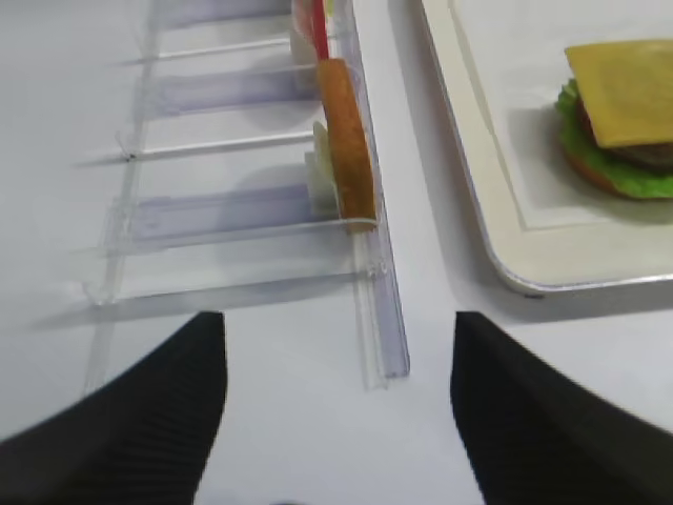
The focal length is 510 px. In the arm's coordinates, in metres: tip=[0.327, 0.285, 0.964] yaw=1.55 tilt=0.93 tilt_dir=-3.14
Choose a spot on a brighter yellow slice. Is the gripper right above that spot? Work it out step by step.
Brighter yellow slice: at (625, 78)
Spot straight below the gripper: (346, 454)
Offset right in the picture ≈ 0.174 m
Offset up in the picture ≈ 0.205 m
Picture right, in the arm's axes = (cos(yaw), sin(yaw)) = (cos(1.55), sin(1.55)) = (0.021, 1.000)
Picture up, in the arm's axes = (-sin(yaw), cos(yaw)) = (-1.000, 0.021)
Move = offset right × picture right + offset up × picture up = 0.174 × (0.021, 1.000) + 0.205 × (-1.000, 0.021) = (-0.201, 0.178) m
Target = tip + move = (0.327, 0.285) + (-0.201, 0.178) = (0.126, 0.463) m
Length of the move = √((-0.201)² + 0.178²) = 0.268 m
Lined up (within 0.02 m)? 0.268 ≥ 0.02, so no
